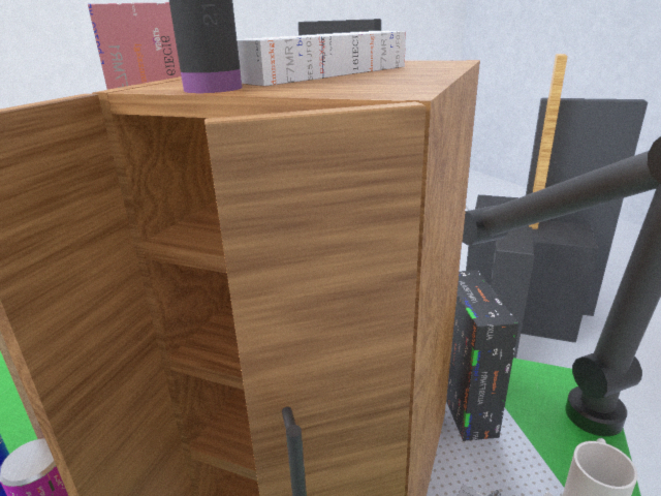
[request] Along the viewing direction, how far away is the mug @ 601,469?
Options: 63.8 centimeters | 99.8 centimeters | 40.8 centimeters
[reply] 63.8 centimeters
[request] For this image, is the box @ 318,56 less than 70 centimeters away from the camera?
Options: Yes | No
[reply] Yes
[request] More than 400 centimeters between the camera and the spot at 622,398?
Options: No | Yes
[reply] No
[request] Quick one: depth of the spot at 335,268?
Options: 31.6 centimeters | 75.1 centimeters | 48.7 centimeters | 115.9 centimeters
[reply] 31.6 centimeters
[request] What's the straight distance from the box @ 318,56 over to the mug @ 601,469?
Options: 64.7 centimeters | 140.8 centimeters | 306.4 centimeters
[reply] 64.7 centimeters
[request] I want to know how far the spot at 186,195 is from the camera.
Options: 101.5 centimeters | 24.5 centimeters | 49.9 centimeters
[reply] 49.9 centimeters
